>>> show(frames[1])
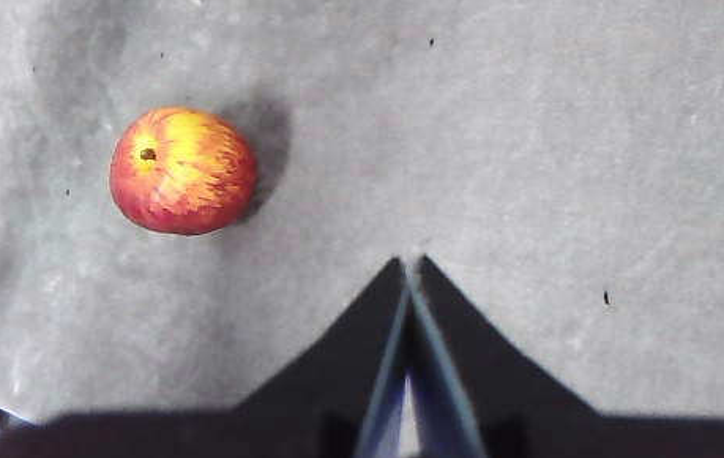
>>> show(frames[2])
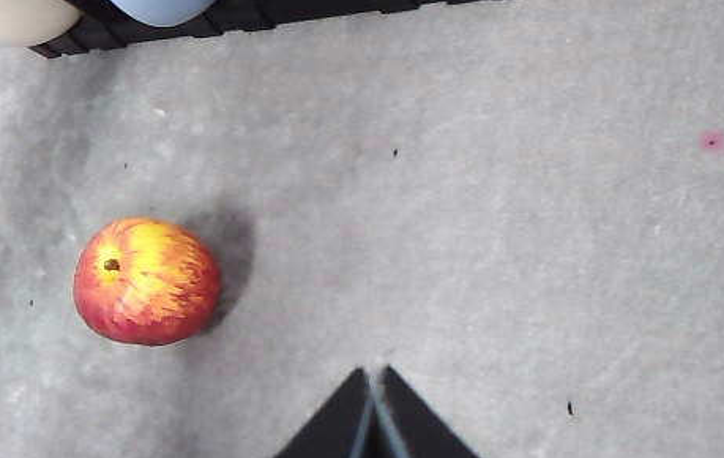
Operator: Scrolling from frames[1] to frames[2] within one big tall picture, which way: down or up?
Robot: Up
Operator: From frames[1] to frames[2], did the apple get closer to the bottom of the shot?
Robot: Yes
